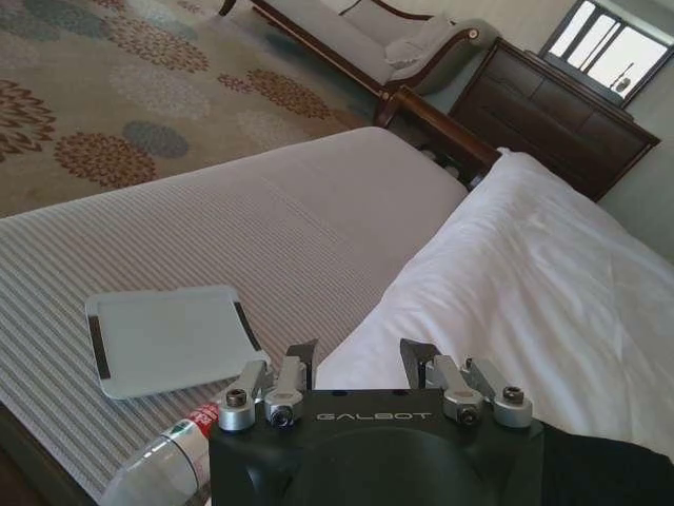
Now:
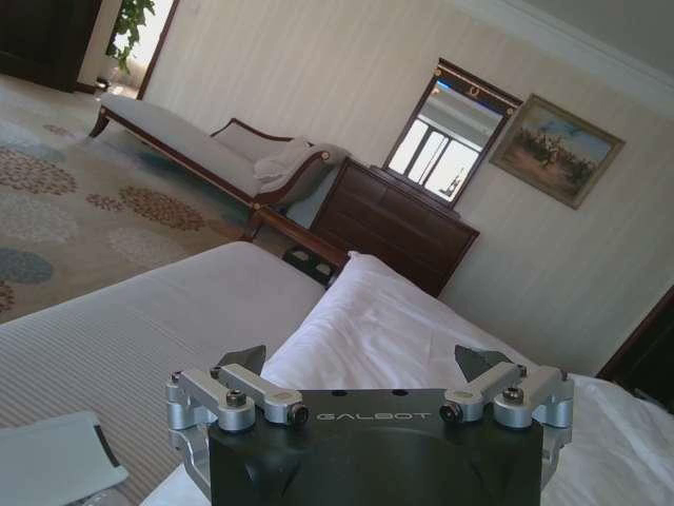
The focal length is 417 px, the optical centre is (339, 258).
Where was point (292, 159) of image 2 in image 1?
[431, 40]
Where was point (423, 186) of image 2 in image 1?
[587, 77]
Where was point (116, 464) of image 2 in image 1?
[257, 347]
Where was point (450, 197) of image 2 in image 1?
[621, 93]
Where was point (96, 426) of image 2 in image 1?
[236, 303]
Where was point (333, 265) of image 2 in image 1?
[477, 163]
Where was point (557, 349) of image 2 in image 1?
out of view
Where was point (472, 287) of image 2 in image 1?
[629, 209]
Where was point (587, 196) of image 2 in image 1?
out of view
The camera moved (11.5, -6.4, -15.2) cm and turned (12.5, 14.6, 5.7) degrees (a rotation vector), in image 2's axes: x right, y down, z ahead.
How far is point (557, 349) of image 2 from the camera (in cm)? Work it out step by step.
Match in image 1: out of view, so can't triangulate
Depth ≈ 351.5 cm
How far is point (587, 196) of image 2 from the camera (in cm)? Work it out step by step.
Match in image 1: out of view, so can't triangulate
Depth ≈ 326.5 cm
